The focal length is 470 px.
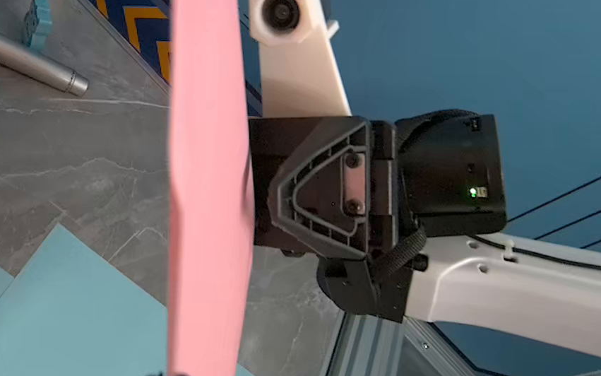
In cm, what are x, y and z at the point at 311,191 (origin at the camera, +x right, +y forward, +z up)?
(0.2, 23.4, -0.1)

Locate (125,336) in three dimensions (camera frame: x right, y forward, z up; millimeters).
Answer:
(-193, 506, -152)

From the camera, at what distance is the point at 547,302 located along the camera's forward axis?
1.236 ft

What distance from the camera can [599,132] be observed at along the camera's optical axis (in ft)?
2.187

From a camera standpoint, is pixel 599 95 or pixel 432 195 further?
pixel 599 95

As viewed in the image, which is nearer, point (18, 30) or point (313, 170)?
point (313, 170)

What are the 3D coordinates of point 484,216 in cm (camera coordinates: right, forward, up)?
(10.7, 34.0, -1.4)

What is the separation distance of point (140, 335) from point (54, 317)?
9.9 centimetres

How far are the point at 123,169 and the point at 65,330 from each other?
0.213 metres

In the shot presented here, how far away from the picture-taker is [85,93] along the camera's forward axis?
1.993 ft

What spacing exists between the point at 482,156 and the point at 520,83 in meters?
0.379

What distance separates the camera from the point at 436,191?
1.098 ft

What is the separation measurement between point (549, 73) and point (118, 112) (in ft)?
1.766

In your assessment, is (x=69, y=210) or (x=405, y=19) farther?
(x=405, y=19)

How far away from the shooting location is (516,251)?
388 millimetres

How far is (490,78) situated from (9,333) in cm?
61.8

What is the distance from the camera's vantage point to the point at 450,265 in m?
0.371

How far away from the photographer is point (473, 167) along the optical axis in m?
0.326

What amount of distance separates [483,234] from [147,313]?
1.177 feet

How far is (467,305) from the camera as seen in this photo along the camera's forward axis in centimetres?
38.8

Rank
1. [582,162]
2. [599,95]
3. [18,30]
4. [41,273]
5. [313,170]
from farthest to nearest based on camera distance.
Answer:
[582,162] > [599,95] > [18,30] > [41,273] > [313,170]

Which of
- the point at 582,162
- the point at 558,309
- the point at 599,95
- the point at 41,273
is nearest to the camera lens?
the point at 558,309

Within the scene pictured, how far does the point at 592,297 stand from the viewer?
14.61 inches
